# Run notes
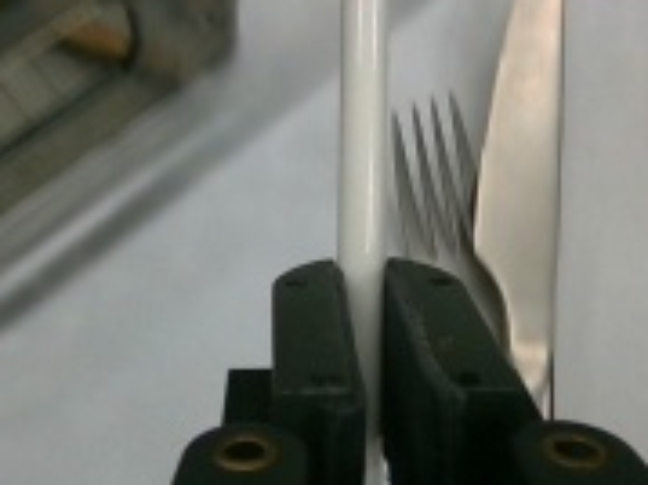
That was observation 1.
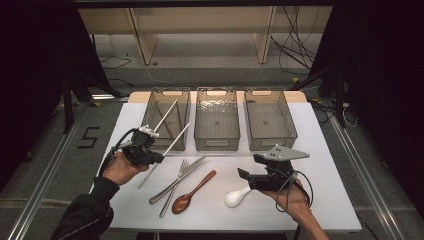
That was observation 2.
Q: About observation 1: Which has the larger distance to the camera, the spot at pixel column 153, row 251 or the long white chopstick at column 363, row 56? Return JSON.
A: {"estimate": "spot at pixel column 153, row 251"}
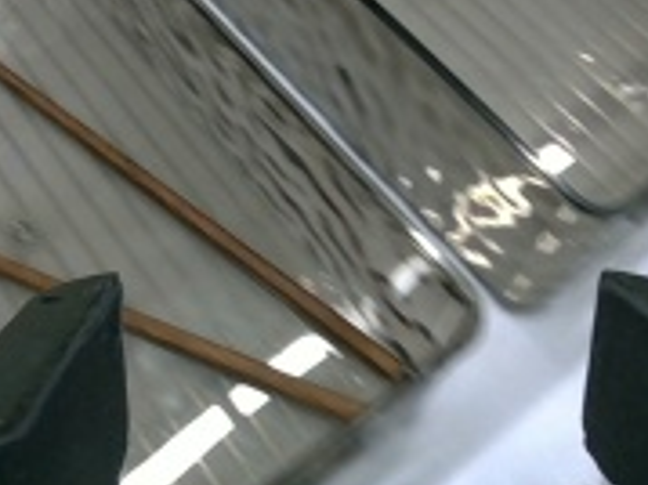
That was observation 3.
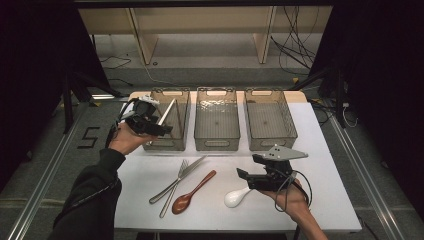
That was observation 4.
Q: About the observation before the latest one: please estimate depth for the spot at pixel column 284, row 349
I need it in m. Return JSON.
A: {"estimate_m": 0.253}
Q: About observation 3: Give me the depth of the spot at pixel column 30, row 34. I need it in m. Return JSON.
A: {"estimate_m": 0.302}
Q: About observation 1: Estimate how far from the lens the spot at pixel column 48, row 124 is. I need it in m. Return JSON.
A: {"estimate_m": 0.173}
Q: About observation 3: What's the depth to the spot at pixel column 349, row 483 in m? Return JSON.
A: {"estimate_m": 0.237}
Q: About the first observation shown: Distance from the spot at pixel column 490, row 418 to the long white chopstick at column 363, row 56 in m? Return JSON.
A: {"estimate_m": 0.041}
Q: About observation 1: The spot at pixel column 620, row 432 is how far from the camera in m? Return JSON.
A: {"estimate_m": 0.201}
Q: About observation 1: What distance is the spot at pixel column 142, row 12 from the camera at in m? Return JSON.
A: {"estimate_m": 0.164}
